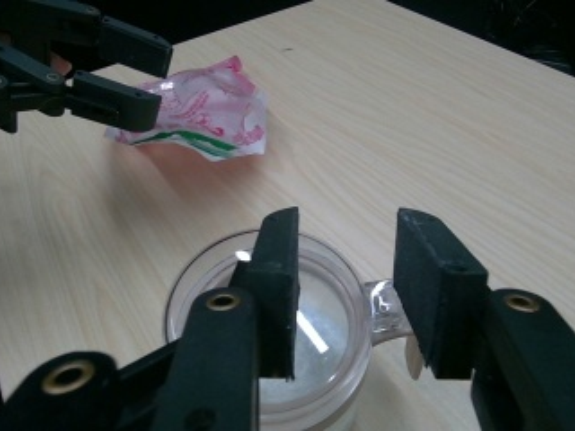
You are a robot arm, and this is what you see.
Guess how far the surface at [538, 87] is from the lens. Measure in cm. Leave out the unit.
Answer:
42.2
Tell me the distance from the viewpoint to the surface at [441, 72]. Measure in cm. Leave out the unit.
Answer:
45.0
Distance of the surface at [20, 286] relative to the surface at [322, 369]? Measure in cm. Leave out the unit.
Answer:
24.6
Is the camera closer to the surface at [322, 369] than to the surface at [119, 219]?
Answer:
yes
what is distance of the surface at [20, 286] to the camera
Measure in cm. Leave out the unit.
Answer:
29.0
